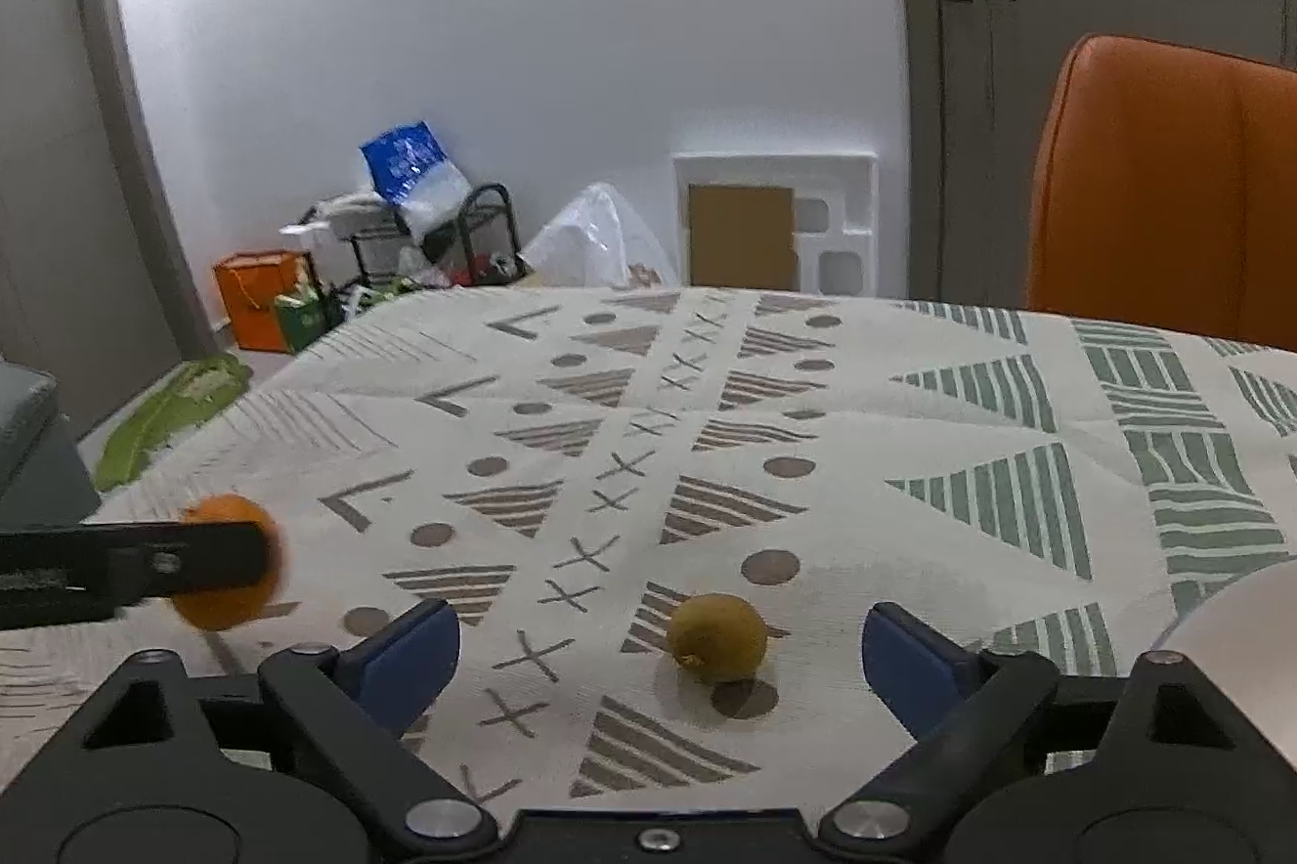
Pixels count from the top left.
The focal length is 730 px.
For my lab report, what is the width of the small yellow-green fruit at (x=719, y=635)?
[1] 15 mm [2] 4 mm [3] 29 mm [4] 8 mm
3
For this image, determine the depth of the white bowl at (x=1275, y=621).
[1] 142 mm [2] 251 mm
1
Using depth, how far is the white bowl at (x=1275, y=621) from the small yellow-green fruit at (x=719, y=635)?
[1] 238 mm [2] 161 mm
2
